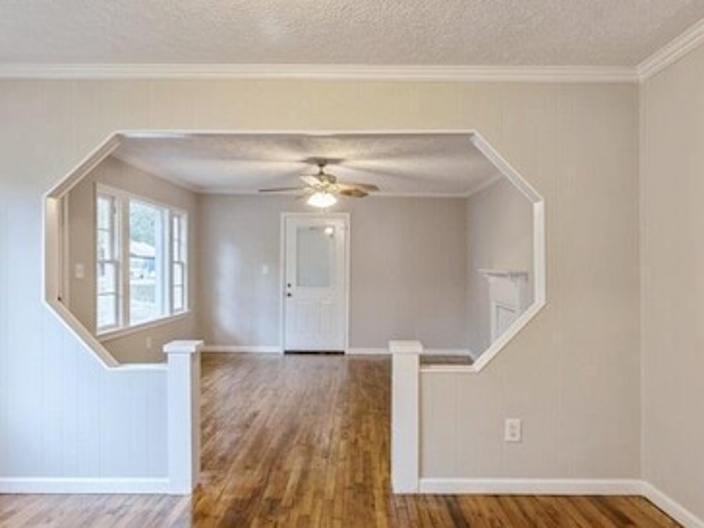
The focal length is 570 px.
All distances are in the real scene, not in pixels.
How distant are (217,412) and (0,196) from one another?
2.52 metres

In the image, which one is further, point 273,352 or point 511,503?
point 273,352

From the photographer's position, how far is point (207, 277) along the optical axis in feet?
27.0

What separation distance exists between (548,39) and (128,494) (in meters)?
3.27

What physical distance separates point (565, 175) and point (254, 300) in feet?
18.9

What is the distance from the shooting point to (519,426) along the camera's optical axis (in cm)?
318

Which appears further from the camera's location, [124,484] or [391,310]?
[391,310]

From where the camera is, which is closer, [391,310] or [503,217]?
[503,217]

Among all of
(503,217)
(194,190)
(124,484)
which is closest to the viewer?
(124,484)

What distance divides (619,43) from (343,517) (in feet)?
9.05

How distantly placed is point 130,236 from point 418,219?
157 inches

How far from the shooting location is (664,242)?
298 centimetres

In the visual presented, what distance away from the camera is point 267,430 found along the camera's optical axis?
4.41 m

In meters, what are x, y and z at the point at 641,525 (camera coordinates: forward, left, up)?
(2.74, -1.44, -1.30)

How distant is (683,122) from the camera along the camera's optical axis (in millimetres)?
2822

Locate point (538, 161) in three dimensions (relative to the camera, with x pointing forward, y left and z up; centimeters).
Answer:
(323, -105, 57)

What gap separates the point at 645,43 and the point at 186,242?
20.0 ft

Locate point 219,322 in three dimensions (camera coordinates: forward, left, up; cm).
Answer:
(822, 192, -86)

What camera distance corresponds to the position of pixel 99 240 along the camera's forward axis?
17.0 ft

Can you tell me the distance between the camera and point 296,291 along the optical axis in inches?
324

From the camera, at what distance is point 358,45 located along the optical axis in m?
2.91

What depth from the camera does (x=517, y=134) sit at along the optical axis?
10.6 feet

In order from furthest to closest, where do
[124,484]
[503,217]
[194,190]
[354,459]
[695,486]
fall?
1. [194,190]
2. [503,217]
3. [354,459]
4. [124,484]
5. [695,486]
